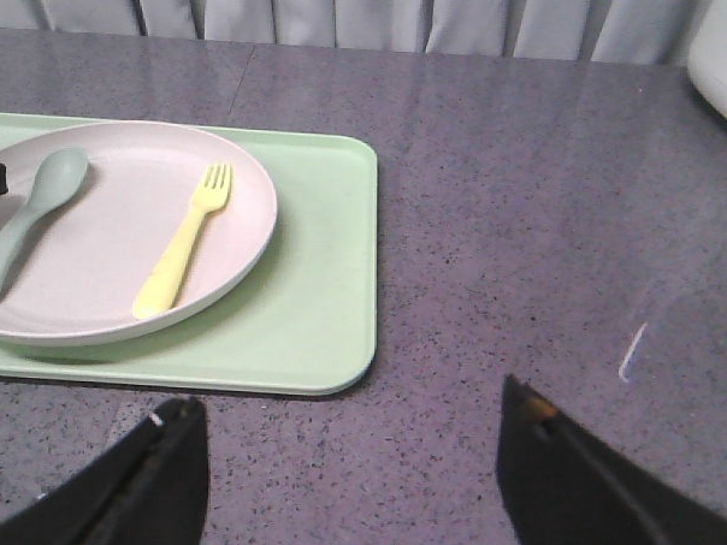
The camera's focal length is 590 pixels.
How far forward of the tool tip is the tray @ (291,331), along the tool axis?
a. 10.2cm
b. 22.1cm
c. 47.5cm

b.

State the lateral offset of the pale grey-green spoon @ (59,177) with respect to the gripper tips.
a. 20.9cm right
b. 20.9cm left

b.

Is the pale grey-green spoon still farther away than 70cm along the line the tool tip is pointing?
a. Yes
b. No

b.

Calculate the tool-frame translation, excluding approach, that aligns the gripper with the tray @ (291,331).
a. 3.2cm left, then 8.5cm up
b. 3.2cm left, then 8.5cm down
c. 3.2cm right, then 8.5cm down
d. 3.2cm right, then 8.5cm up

b.

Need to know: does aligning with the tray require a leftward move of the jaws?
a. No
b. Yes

b.

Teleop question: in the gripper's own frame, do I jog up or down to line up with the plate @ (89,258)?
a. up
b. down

b.

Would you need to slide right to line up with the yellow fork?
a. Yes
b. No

b.

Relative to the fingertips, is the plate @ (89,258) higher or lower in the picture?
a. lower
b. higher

b.

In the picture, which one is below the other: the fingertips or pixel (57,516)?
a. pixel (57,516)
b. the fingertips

a.

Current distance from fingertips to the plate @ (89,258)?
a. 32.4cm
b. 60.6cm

a.

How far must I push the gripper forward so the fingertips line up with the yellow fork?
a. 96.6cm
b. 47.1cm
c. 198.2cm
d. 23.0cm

d.

